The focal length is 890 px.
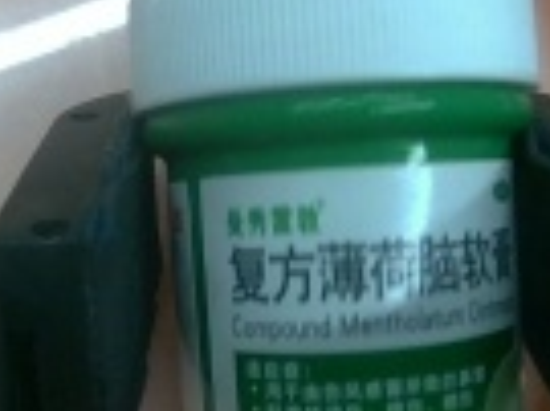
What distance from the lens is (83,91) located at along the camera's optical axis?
0.376ft

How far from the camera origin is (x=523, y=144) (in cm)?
8.4

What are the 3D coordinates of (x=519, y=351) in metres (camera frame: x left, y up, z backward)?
(-0.023, -0.014, -0.084)

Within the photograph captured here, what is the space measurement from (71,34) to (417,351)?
6.6cm

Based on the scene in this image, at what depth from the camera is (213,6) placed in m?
0.074

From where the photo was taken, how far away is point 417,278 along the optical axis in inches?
2.95

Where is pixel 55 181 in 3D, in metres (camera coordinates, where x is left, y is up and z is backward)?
(0.020, 0.002, -0.079)

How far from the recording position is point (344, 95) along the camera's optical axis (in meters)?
0.072

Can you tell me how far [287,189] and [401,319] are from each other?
1.5cm

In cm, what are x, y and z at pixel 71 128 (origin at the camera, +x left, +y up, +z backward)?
(2.1, 0.8, -9.0)

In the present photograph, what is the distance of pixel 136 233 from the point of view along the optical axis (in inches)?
3.37

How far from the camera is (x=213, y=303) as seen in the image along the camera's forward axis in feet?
0.259

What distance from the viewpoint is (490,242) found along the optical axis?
7.9 centimetres

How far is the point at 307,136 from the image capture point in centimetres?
7.3

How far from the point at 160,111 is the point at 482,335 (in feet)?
0.115
